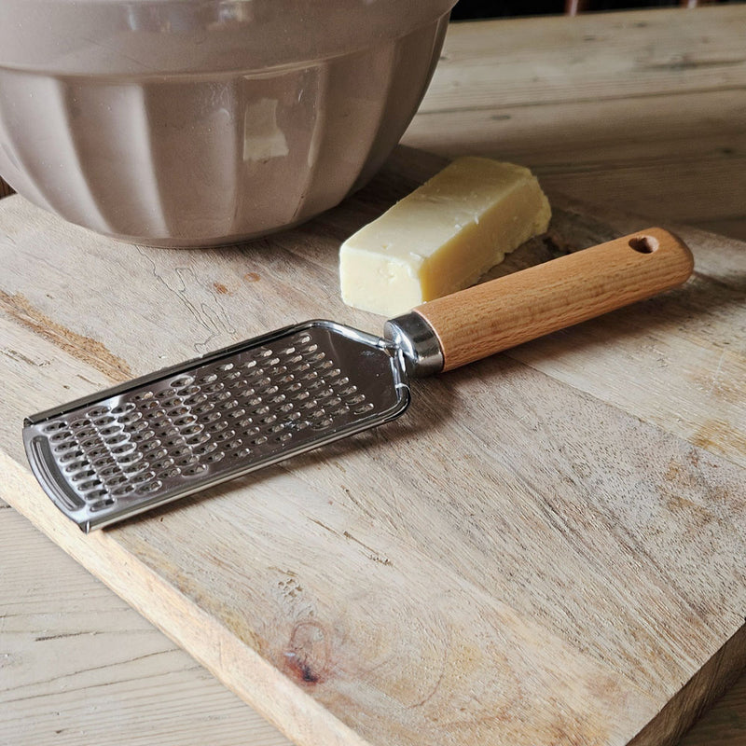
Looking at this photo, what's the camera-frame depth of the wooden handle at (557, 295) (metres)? 0.524 metres
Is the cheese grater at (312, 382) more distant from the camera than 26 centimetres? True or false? true
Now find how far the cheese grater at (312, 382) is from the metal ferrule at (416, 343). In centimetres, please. 3.8 centimetres
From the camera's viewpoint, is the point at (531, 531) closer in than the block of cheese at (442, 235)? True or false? true
